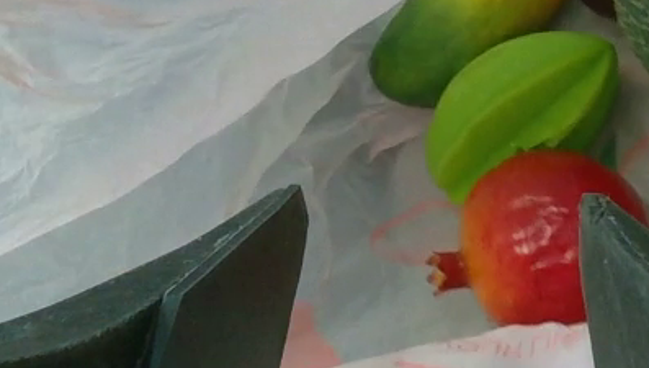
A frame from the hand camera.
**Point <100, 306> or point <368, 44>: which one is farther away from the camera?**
Point <368, 44>

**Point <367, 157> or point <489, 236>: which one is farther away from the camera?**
Point <367, 157>

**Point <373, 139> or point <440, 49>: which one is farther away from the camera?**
Point <373, 139>

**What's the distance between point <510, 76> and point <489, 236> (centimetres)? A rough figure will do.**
Approximately 7 centimetres

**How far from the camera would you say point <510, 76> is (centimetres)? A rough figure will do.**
Approximately 29 centimetres

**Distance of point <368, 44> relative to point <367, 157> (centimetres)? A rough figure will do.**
Approximately 6 centimetres

